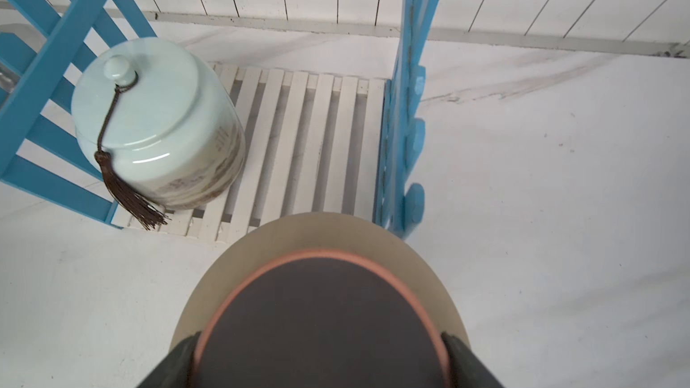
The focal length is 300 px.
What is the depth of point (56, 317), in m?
0.302
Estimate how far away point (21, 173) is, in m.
0.235
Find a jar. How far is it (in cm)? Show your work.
Location: (173, 139)
Edges: (125, 180), (200, 60)
Size in the image = sqrt((200 - 125)**2 + (180 - 60)**2) = 142 px
True size ~ 10.8 cm
Distance = focal length * true size / size in the image = 300 * 10.8 / 142 = 22.8 cm
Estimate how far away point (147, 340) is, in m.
0.291
